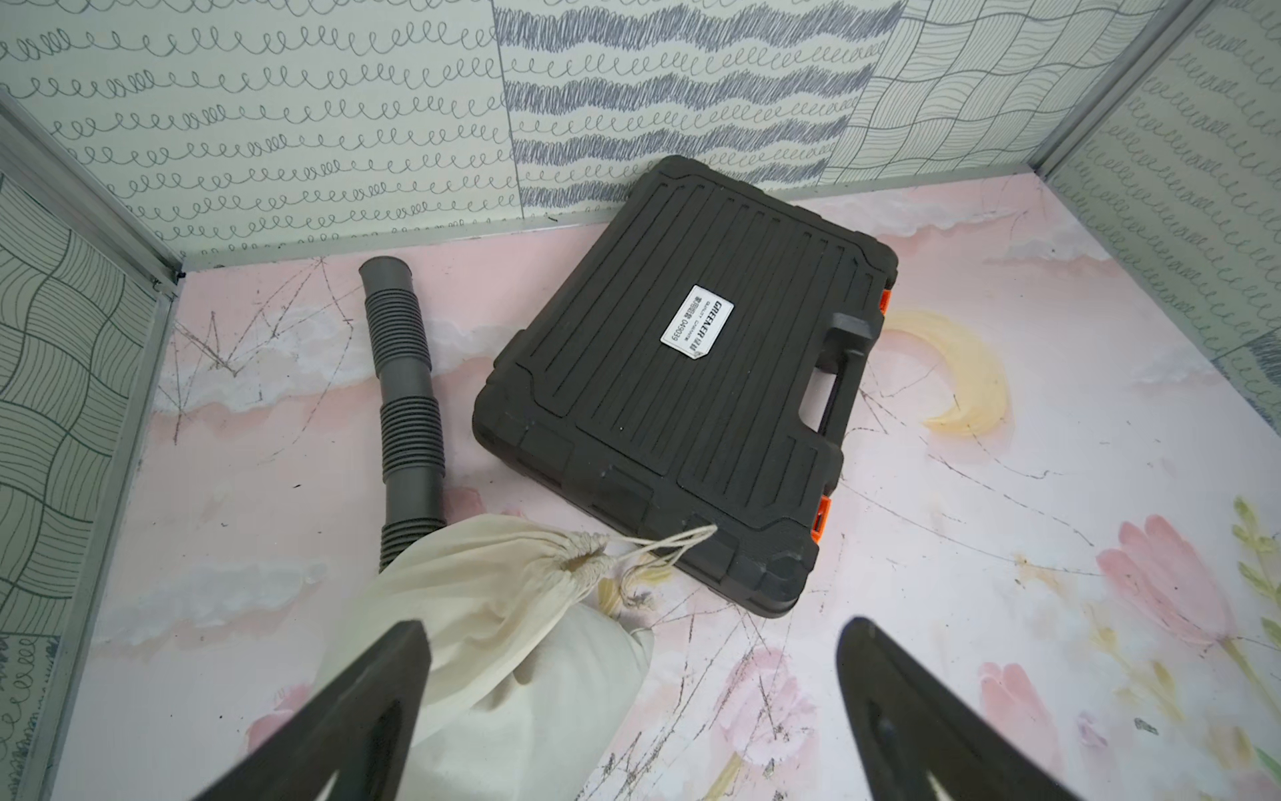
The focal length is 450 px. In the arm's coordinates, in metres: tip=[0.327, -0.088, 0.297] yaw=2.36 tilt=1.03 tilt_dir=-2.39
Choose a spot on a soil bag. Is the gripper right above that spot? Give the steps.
Soil bag: at (498, 625)
Where the gripper would land: (614, 674)
Gap right in the image ≈ -0.056 m
Gap up in the image ≈ 0.018 m
Image right, in the arm's axes = (cos(yaw), sin(yaw)) = (cos(2.36), sin(2.36)) = (-0.710, 0.704)
Image up, in the arm's axes = (-sin(yaw), cos(yaw)) = (-0.704, -0.710)
Move = gap right × image right + gap up × image up = -0.056 × (-0.710, 0.704) + 0.018 × (-0.704, -0.710) = (0.027, -0.052) m
Target = tip + move = (0.327, -0.088) + (0.027, -0.052) = (0.354, -0.140) m
Length of the move = √(0.027² + (-0.052)²) = 0.059 m
Lined up (within 0.02 m)? 0.059 ≥ 0.02, so no
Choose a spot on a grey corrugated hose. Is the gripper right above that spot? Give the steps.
Grey corrugated hose: at (405, 388)
Where the gripper would land: (614, 674)
Gap right in the image ≈ -0.177 m
Gap up in the image ≈ 0.194 m
Image right, in the arm's axes = (cos(yaw), sin(yaw)) = (cos(2.36), sin(2.36)) = (-0.710, 0.704)
Image up, in the arm's axes = (-sin(yaw), cos(yaw)) = (-0.704, -0.710)
Move = gap right × image right + gap up × image up = -0.177 × (-0.710, 0.704) + 0.194 × (-0.704, -0.710) = (-0.011, -0.262) m
Target = tip + move = (0.327, -0.088) + (-0.011, -0.262) = (0.316, -0.350) m
Length of the move = √((-0.011)² + (-0.262)²) = 0.262 m
Lined up (within 0.02 m)? 0.262 ≥ 0.02, so no
